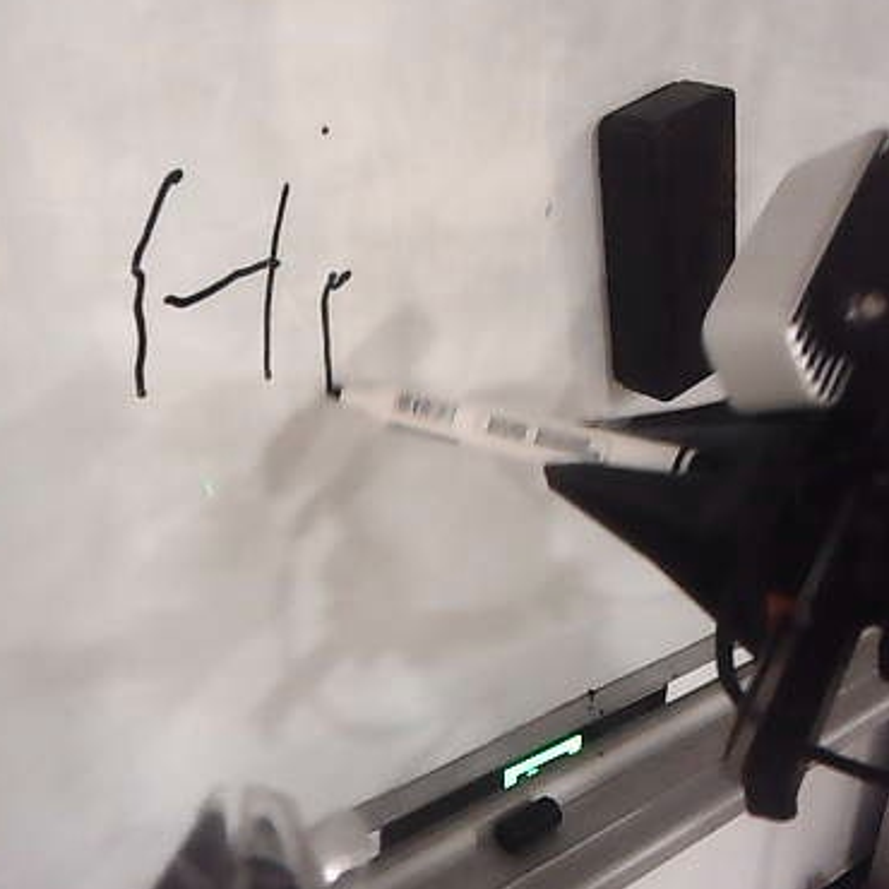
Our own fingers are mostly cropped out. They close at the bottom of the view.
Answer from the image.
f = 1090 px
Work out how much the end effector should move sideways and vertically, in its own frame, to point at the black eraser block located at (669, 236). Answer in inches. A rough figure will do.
The gripper should go 5 in to the right and 3 in down.

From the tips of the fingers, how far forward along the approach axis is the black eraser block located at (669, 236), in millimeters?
Estimated 343 mm.

